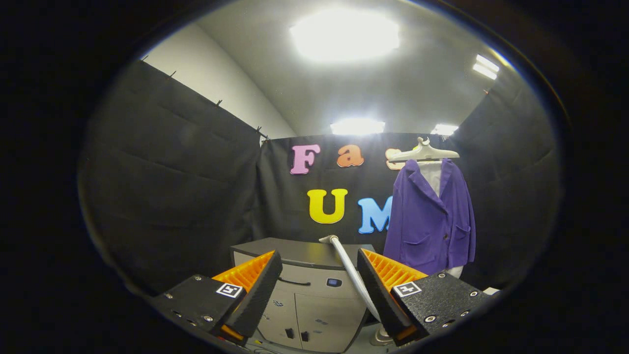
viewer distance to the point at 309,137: 147.4 cm
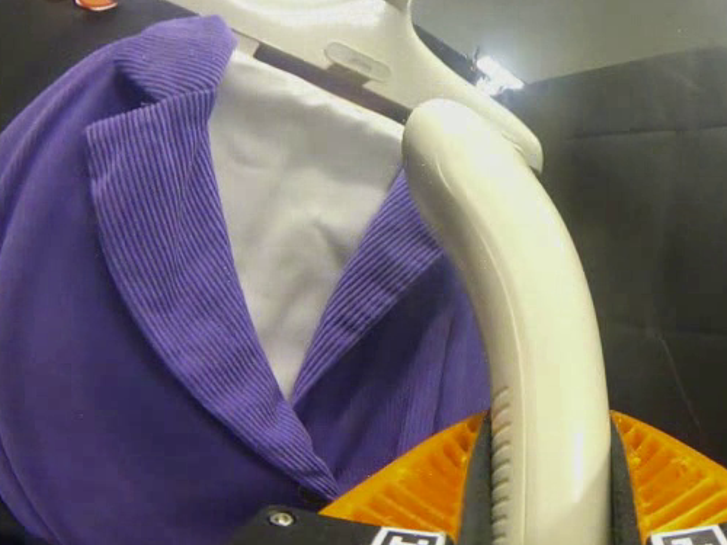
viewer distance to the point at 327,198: 27.4 cm
